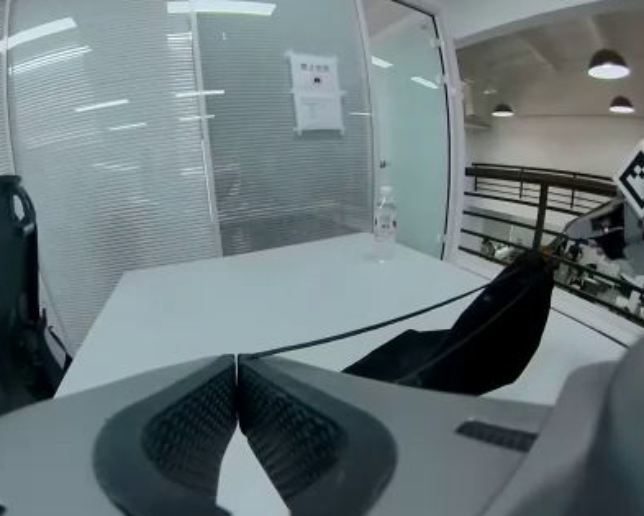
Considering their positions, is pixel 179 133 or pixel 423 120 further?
pixel 423 120

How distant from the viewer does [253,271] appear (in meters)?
0.738

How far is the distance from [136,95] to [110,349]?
119.6cm

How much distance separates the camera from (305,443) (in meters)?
0.074

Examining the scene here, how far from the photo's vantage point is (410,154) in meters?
2.248

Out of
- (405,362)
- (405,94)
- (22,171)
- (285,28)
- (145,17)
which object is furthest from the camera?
(405,94)

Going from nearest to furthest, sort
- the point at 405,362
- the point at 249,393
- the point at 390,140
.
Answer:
the point at 249,393 → the point at 405,362 → the point at 390,140

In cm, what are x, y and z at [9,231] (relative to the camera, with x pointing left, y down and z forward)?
(76.0, -4.6, 29.1)

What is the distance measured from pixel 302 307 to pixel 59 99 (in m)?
1.470

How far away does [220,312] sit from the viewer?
0.525 metres

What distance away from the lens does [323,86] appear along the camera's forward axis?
131.9 cm

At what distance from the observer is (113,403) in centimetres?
5.2

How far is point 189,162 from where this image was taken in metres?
1.066

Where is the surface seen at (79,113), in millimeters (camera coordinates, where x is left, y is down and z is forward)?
(1116, -709, 682)

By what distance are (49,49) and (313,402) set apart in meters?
1.709

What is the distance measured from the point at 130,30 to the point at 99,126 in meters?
0.555

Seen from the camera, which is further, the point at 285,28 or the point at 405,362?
the point at 285,28

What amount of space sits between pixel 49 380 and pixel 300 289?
87.7 cm

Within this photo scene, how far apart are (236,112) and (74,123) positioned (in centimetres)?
86.1

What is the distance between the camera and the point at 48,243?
0.765 metres

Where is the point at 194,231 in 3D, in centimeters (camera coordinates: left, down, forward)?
(67.4, -13.6, 119.0)

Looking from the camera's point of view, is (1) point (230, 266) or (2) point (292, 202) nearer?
(1) point (230, 266)

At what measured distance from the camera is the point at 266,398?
89 mm
